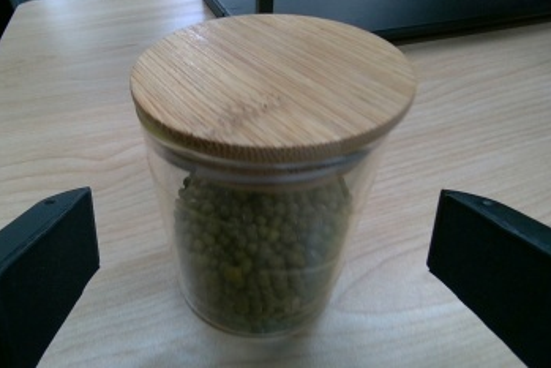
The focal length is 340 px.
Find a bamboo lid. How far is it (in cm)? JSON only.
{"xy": [264, 87], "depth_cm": 7.4}
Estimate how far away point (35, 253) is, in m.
0.065
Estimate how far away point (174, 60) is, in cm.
8.6
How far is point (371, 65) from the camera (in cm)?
8.0
